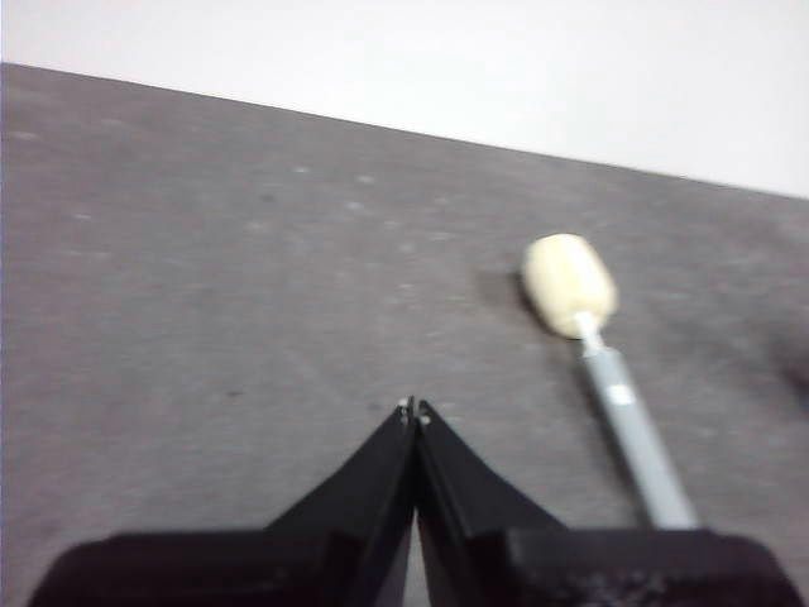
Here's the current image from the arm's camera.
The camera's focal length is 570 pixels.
<question>what's the side-to-side gap from the fingers to the cup brush located at (594, 349)</question>
<answer>116 millimeters to the right</answer>
<question>Estimate the camera's range to the cup brush located at (594, 349).</question>
<answer>369 millimeters</answer>
